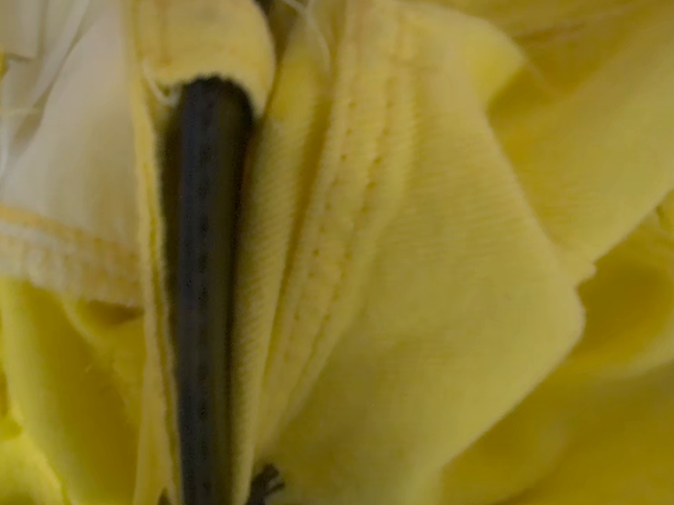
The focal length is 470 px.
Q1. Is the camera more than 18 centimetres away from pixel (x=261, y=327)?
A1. Nope

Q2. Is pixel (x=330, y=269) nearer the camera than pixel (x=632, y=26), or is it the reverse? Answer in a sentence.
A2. Pixel (x=330, y=269) is in front.

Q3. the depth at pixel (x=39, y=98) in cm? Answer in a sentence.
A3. Pixel (x=39, y=98) sits about 9.8 centimetres away.

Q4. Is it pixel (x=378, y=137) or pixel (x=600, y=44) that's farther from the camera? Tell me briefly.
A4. Farther: pixel (x=600, y=44)

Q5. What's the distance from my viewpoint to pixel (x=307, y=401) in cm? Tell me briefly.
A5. Close to 8.9 centimetres.

